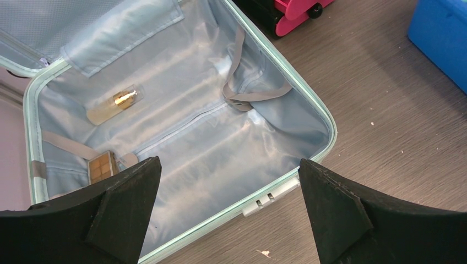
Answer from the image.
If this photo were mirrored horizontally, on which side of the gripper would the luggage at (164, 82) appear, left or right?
right
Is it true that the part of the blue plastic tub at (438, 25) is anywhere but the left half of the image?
yes
